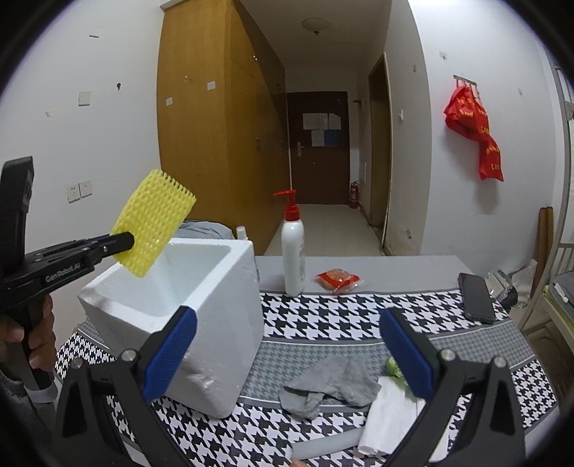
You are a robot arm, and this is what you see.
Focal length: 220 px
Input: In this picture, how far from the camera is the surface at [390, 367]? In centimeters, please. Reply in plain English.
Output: The surface at [390, 367] sits about 23.3 cm away.
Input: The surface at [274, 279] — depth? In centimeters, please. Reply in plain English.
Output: Close to 48.8 cm.
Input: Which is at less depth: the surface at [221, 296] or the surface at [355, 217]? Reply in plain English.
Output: Going with the surface at [221, 296].
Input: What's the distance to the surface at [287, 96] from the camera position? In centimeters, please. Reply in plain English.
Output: The camera is 322.7 cm from the surface at [287, 96].
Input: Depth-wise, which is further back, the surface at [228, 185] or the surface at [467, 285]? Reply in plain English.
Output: The surface at [228, 185], it's more distant.
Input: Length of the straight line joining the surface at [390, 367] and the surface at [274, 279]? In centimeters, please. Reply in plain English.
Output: Best guess: 31.5 cm.
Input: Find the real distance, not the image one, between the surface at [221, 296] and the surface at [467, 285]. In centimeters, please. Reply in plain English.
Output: 49.7 cm or so.
